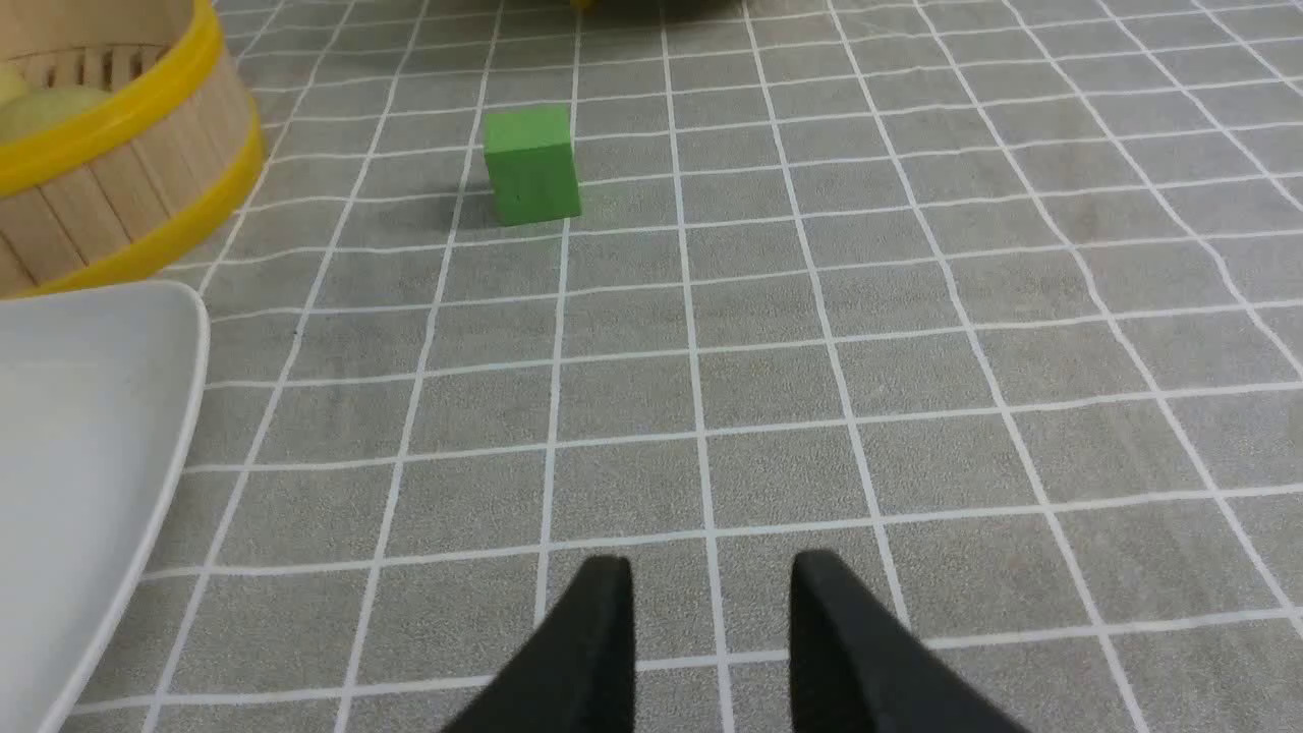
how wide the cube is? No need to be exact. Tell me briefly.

Just about 4 centimeters.

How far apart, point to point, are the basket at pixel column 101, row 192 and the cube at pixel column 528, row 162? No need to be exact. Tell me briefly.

Roughly 16 centimeters in a straight line.

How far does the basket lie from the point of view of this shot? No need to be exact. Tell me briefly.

Roughly 36 centimeters.

